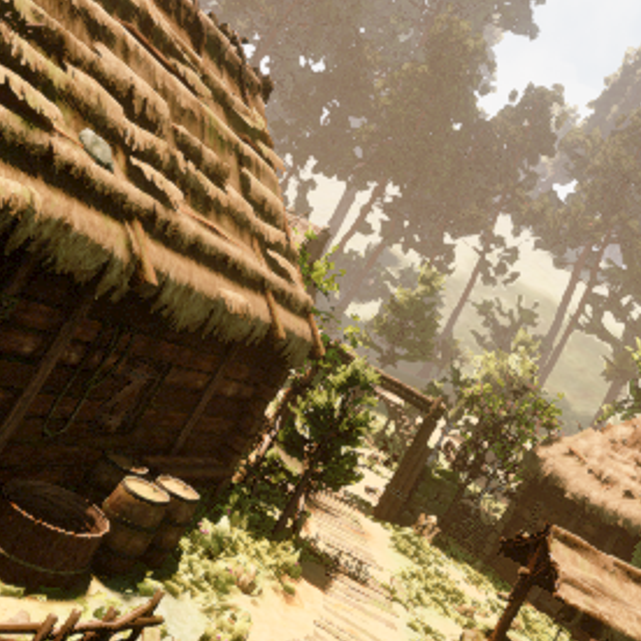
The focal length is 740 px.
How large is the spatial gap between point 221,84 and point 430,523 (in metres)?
12.5

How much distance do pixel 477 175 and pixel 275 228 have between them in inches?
2130

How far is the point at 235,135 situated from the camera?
14.1m

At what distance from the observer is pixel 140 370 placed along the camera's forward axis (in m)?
11.4

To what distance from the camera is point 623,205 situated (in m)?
62.8

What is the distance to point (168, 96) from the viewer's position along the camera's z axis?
11.8 m

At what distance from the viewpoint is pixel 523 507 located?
2236 cm

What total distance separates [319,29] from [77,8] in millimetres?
58530

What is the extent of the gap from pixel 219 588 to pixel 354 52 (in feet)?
190

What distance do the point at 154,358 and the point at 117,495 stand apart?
250 cm

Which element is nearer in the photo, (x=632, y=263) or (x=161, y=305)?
(x=161, y=305)

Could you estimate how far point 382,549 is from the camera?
17.7 m

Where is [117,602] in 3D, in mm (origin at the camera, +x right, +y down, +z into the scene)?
(-2278, 3244, 9134)

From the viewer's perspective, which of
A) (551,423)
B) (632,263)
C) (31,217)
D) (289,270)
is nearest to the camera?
(31,217)

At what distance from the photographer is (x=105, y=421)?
11.4 m

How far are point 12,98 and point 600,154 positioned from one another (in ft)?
216

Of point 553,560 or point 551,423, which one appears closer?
point 553,560

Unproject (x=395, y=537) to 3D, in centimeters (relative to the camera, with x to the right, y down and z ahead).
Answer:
(197, 535, 1855)

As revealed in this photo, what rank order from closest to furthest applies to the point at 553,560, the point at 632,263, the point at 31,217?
the point at 31,217, the point at 553,560, the point at 632,263

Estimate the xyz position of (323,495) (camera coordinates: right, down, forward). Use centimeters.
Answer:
(21, 458, 1996)

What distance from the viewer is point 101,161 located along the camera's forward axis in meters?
9.30

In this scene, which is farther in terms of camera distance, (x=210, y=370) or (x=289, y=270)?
(x=289, y=270)

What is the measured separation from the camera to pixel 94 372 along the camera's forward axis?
10270mm
